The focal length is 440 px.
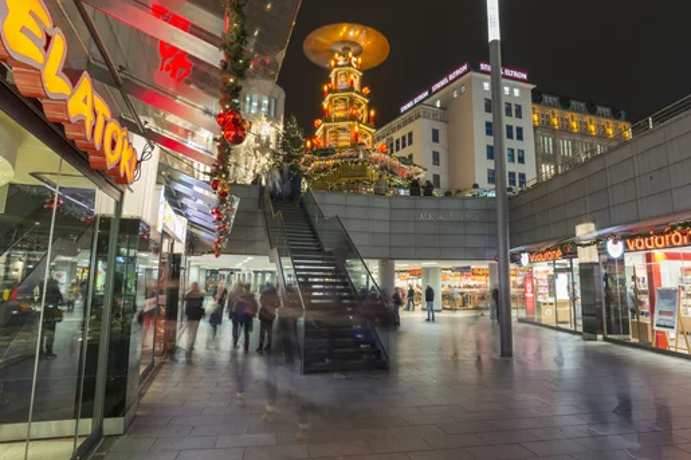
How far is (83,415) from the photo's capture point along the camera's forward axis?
505cm

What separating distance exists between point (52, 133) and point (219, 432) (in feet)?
13.1

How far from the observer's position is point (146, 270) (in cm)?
684

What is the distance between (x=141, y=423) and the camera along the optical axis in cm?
602

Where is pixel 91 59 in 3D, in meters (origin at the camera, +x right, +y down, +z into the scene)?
(-2.42, -1.63, 4.25)

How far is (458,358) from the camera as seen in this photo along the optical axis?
11221 mm

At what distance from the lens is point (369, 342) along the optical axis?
10.3m

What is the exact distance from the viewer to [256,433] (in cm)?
559

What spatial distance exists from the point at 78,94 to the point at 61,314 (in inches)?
130

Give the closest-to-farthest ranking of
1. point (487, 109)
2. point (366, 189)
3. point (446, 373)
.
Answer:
point (446, 373)
point (366, 189)
point (487, 109)

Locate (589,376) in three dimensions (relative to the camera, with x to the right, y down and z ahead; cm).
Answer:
(501, 299, 907)

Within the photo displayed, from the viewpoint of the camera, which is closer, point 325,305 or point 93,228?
point 93,228

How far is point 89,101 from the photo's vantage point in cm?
312

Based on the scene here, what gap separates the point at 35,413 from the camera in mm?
5105

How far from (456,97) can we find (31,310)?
55293mm

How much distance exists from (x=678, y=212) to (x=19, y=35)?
520 inches

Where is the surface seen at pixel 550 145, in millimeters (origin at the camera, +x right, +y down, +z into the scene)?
(26838, -11064, 57158)

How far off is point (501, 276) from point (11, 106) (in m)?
11.2

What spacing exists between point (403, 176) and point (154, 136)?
23557mm

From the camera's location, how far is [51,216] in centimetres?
409

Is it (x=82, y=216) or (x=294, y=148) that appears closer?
(x=82, y=216)

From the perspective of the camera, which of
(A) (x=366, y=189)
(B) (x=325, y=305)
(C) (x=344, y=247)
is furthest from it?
(A) (x=366, y=189)

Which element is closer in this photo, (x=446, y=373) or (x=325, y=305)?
(x=446, y=373)
